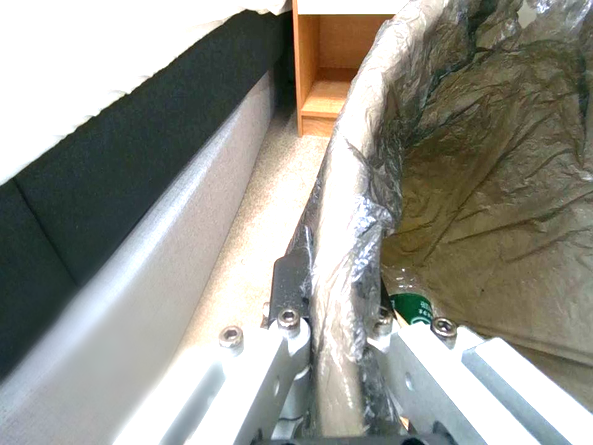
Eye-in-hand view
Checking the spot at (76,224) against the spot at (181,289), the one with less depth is the spot at (76,224).
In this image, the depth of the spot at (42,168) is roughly thirty centimetres.
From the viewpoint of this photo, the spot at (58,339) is thirty-four centimetres away.
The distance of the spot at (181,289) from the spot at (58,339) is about nineteen centimetres.
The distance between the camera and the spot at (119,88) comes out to thirty-four centimetres.
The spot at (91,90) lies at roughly thirty-one centimetres from the camera.
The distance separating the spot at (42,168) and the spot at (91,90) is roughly eight centimetres.
